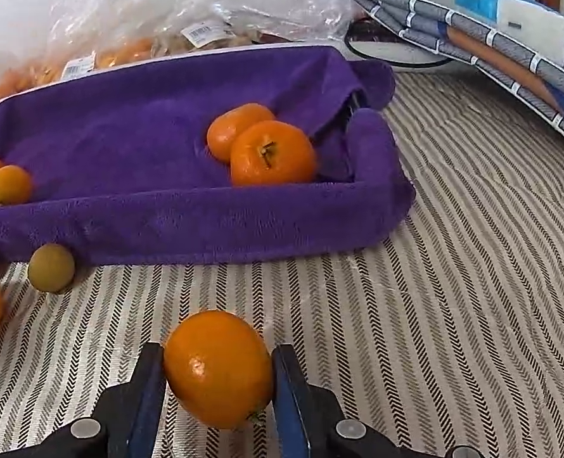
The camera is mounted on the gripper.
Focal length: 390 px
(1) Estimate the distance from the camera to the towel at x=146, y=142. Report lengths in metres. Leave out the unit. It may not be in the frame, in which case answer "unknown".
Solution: 0.266
